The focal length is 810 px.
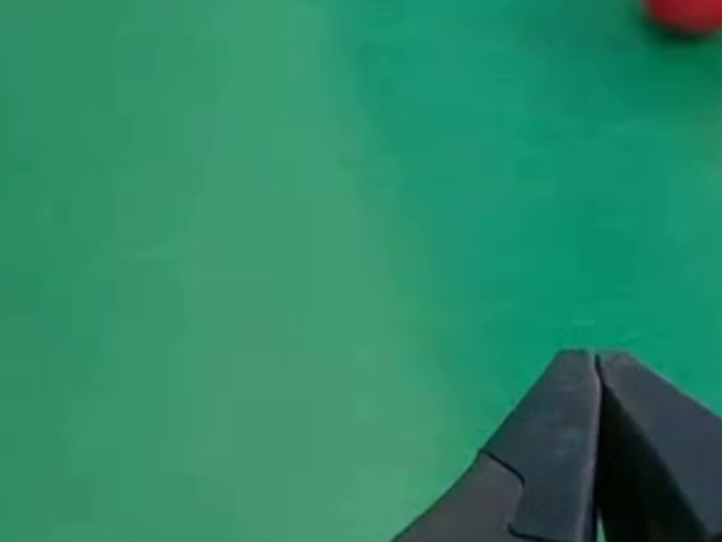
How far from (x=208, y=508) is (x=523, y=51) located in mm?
245

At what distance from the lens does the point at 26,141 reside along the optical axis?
0.371m

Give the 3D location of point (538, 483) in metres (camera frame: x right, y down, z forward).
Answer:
(0.015, 0.018, 0.067)

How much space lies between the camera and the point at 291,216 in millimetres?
327

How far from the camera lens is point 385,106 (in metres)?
0.363

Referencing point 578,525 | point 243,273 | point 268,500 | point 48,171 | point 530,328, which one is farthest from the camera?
point 48,171

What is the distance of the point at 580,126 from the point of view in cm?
34.2

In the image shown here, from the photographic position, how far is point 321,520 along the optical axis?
25.0 centimetres

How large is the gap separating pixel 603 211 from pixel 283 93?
154 millimetres

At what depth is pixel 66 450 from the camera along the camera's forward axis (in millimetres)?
276

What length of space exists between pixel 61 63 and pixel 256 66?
0.089 meters

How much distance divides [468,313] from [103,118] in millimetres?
188

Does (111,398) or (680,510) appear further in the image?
(111,398)

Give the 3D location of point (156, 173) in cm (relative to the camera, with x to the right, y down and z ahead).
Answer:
(-8.0, -4.0, 35.0)

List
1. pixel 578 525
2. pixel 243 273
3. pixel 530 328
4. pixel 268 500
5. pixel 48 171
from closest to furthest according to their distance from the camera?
pixel 578 525 → pixel 268 500 → pixel 530 328 → pixel 243 273 → pixel 48 171

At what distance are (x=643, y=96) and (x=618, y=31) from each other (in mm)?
50

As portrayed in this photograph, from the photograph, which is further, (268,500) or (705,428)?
(268,500)

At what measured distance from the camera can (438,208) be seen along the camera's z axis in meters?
0.322

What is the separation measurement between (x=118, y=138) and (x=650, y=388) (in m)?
0.317

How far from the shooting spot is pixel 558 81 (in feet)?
1.189

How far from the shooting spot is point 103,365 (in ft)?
0.966

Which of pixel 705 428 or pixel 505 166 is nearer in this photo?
pixel 705 428

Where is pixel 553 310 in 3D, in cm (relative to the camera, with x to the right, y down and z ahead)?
(6.9, 1.4, 28.5)
